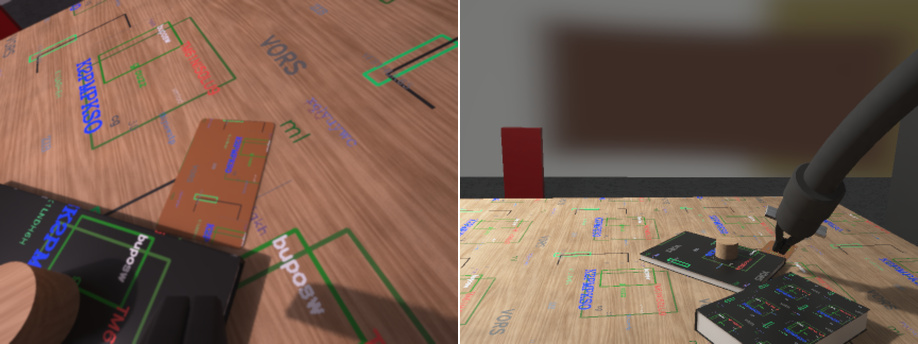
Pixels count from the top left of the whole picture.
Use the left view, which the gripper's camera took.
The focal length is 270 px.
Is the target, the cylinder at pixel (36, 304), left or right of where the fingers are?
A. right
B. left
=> B
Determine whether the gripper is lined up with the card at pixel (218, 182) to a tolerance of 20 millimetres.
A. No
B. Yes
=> A
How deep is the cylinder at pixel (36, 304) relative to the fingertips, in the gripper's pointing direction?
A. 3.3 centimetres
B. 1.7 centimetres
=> B
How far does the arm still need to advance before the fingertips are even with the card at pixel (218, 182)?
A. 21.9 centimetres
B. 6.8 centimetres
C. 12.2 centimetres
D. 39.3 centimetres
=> B
